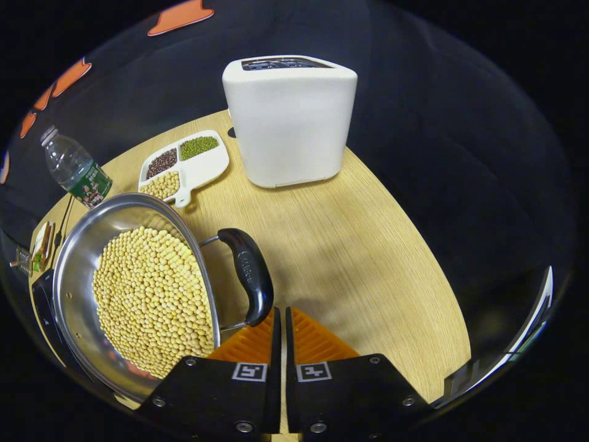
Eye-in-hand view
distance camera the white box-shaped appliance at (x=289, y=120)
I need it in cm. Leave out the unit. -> 15.6
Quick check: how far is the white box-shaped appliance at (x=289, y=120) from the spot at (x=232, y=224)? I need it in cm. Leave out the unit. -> 13.6
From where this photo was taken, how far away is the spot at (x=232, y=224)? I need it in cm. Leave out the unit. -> 21.5
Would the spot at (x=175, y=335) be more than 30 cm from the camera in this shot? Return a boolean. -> false
